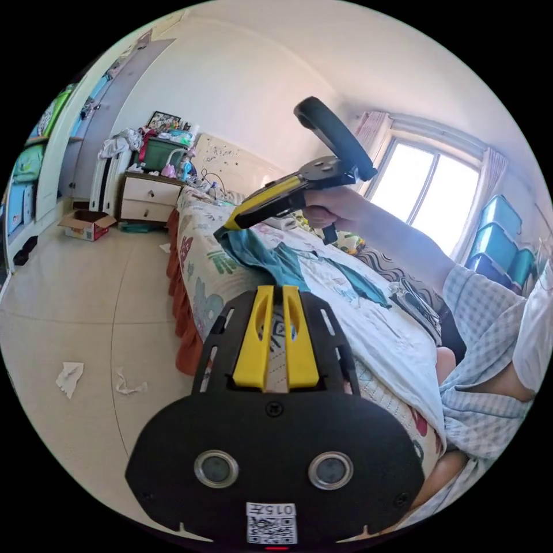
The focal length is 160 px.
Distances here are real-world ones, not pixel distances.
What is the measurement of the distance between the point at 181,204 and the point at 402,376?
154.1 centimetres

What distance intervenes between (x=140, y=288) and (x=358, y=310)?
3.571 ft

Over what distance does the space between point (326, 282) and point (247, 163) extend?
7.086ft

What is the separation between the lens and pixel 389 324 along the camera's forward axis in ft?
1.491

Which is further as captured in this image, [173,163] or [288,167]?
[288,167]

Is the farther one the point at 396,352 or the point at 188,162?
the point at 188,162

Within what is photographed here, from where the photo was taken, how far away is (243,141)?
1613mm

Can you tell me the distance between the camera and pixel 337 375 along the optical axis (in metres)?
0.061

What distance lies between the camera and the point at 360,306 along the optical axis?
48.5 centimetres

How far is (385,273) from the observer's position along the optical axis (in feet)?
5.233

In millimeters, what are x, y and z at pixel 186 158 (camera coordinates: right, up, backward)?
(-982, 1293, -1244)

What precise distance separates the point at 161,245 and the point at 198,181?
0.713 metres

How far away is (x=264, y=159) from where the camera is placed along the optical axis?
1931 mm

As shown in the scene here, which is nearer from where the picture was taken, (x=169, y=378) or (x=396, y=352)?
(x=396, y=352)

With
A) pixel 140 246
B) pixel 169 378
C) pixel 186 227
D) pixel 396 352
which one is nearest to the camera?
pixel 396 352

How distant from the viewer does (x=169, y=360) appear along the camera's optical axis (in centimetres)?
54.0

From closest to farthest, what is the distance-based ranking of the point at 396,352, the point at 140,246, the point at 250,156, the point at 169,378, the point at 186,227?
the point at 396,352 → the point at 169,378 → the point at 186,227 → the point at 140,246 → the point at 250,156

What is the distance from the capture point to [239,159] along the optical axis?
68.66 inches

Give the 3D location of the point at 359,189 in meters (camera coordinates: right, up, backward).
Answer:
(1.240, 1.429, -2.098)

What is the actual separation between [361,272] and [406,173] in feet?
7.669

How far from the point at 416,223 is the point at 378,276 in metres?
1.308

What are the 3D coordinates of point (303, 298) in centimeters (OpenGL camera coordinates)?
(1.6, -1.1, -10.6)

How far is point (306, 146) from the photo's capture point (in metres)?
2.087
